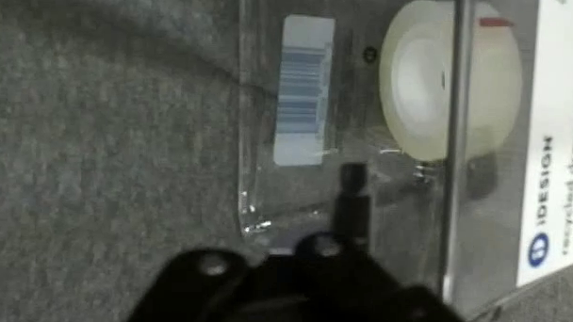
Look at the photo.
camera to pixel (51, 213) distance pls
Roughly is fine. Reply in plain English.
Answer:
Around 9 in.
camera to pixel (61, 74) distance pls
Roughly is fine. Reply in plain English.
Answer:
Around 9 in.
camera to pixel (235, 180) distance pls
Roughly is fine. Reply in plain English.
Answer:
Around 10 in.
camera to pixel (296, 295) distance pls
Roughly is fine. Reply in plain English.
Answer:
Around 5 in.
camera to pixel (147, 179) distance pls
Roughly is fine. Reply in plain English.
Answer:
Around 9 in.
